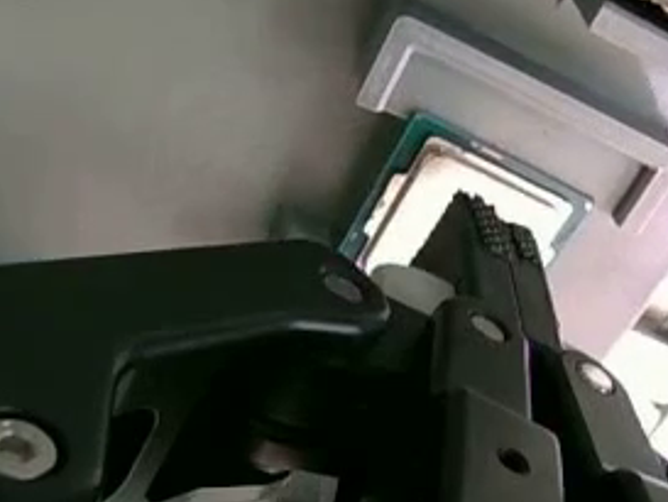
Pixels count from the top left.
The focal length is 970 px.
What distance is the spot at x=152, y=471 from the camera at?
Around 4.1 in
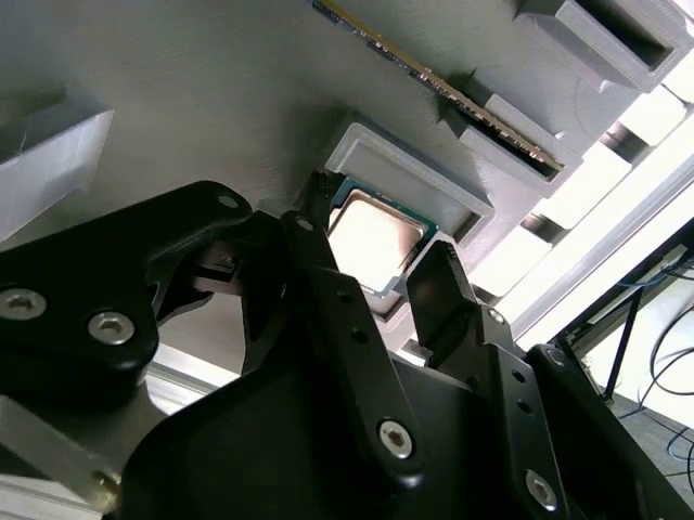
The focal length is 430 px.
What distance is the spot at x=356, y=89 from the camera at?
Around 5.3 in
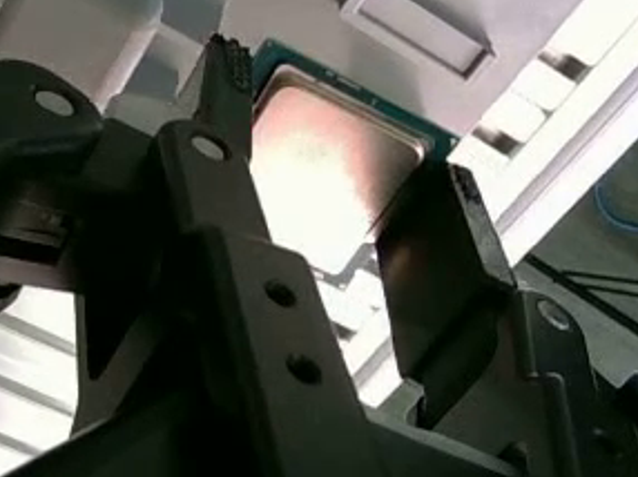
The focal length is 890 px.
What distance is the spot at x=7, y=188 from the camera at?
Around 4.0 in
